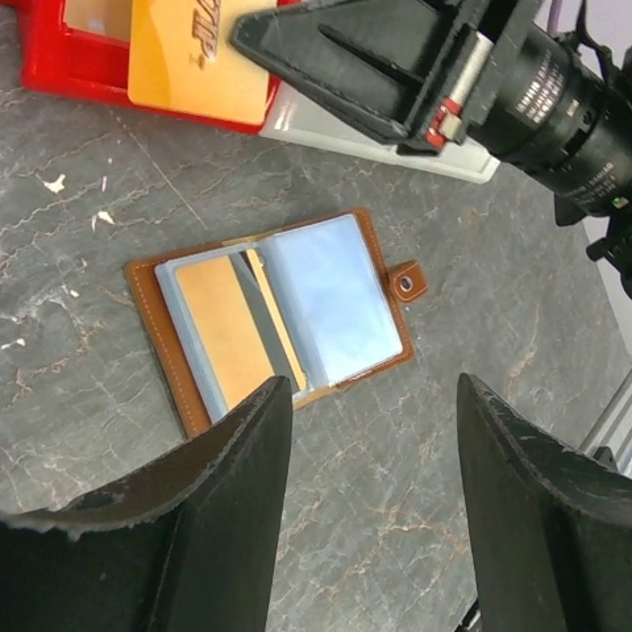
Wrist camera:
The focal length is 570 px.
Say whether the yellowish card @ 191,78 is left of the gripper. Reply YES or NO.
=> YES
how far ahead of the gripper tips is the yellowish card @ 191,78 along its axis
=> 13.8 cm
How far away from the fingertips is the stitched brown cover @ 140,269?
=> 17.9 cm
